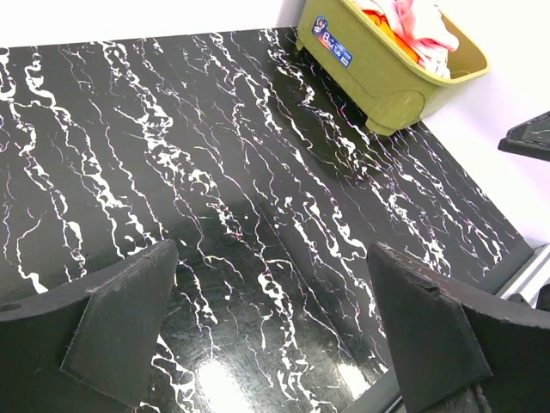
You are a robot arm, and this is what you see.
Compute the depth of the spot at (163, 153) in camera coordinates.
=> 51.6 centimetres
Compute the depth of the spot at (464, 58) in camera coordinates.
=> 73.5 centimetres
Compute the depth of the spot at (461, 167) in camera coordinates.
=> 76.4 centimetres
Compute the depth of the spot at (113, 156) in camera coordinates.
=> 48.6 centimetres
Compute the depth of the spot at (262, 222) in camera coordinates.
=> 51.5 centimetres
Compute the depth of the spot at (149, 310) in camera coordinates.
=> 11.8 centimetres
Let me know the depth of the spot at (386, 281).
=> 12.7 centimetres
